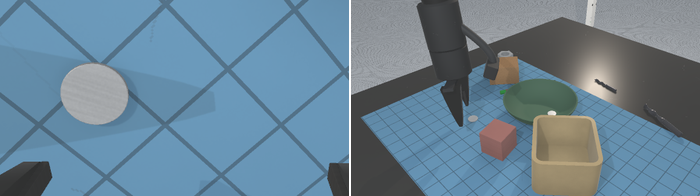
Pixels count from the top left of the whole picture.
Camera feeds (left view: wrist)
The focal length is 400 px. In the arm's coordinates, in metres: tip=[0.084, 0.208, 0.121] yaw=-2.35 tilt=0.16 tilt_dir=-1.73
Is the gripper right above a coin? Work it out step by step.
Coin: at (94, 93)
Spot straight below the gripper: (186, 117)
Error right in the image: about -0.030 m
Error up in the image: about 0.011 m
Image right, in the arm's axes = (cos(yaw), sin(yaw)) = (cos(-2.35), sin(-2.35)) = (-0.703, -0.711)
Image up, in the arm's axes = (-sin(yaw), cos(yaw)) = (0.711, -0.703)
Move = error right * image right + error up * image up = -0.030 * (-0.703, -0.711) + 0.011 * (0.711, -0.703) = (0.029, 0.014) m
Goal = tip + move = (0.084, 0.208) + (0.029, 0.014) = (0.113, 0.222) m
Distance to move = sqrt(0.029^2 + 0.014^2) = 0.032 m
Lined up (within 0.02 m)? 0.032 >= 0.02, so no
